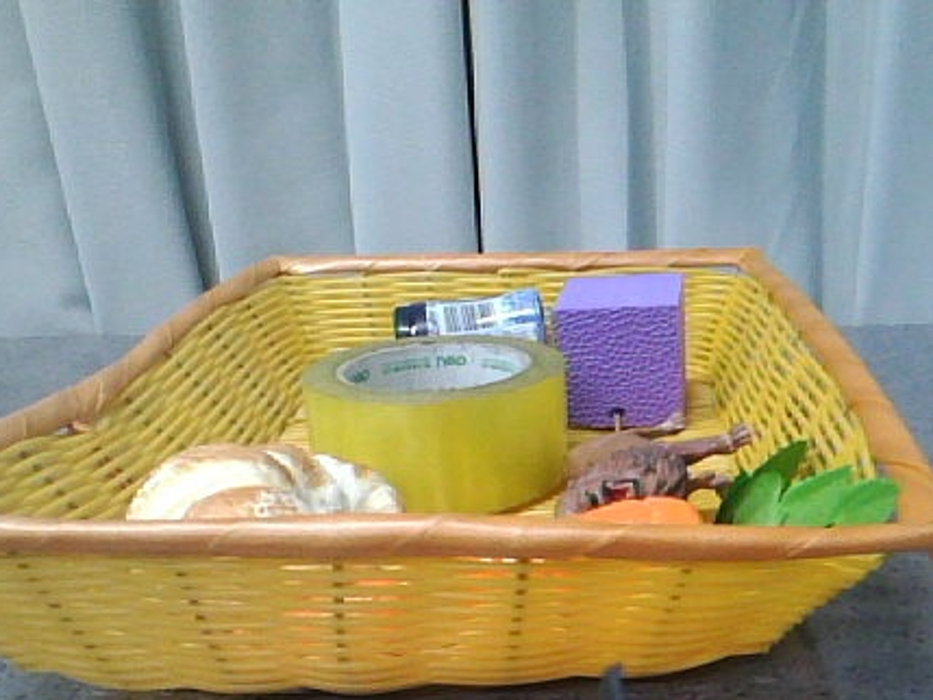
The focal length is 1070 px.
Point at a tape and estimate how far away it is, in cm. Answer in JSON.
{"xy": [433, 420], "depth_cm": 40.5}
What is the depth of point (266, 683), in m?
0.295
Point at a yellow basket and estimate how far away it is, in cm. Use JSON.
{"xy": [409, 598], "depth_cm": 26.8}
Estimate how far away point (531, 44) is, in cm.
70.1
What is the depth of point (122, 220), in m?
0.746
